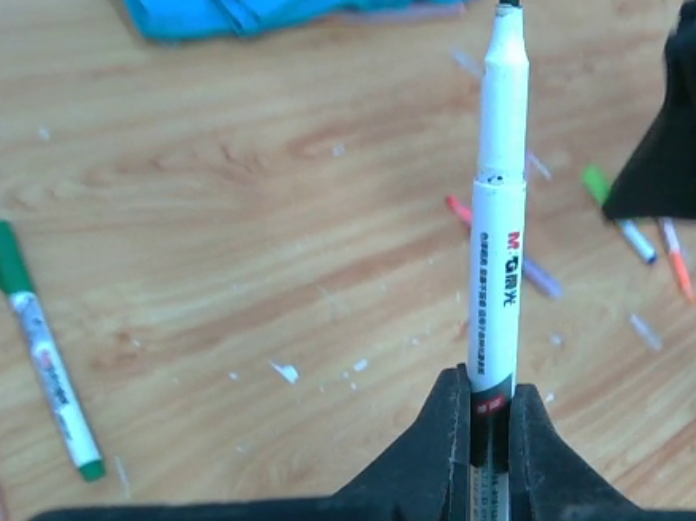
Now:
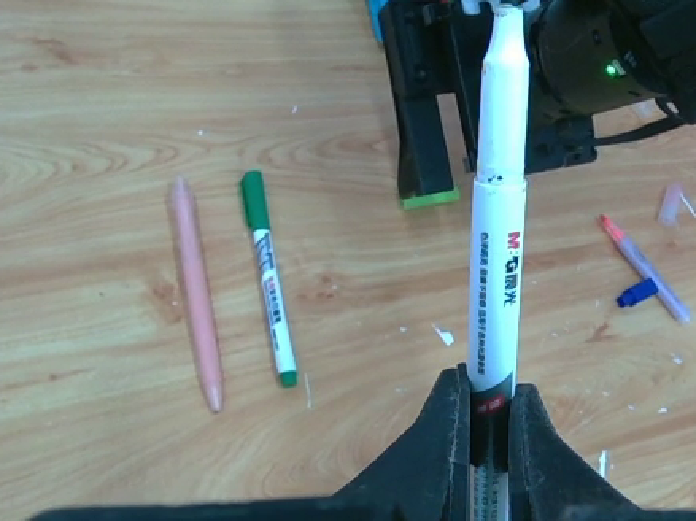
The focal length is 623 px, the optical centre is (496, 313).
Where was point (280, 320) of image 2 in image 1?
[67, 401]
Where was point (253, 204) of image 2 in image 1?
[4, 263]
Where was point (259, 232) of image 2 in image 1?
[19, 297]
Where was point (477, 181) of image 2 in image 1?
moved
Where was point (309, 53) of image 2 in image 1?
[52, 60]
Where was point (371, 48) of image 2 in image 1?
[135, 43]
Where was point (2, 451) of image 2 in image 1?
out of view
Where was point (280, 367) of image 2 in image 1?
[77, 460]
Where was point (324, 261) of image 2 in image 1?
[118, 314]
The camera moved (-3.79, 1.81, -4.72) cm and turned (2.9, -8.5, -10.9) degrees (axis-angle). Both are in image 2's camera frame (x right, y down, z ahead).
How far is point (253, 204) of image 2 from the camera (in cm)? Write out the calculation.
Same point in image 1: (4, 263)
Lens distortion: too large to triangulate
Depth: about 38.6 cm
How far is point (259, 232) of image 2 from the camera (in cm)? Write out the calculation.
Same point in image 1: (19, 297)
Lens distortion: too large to triangulate
Depth: about 38.1 cm
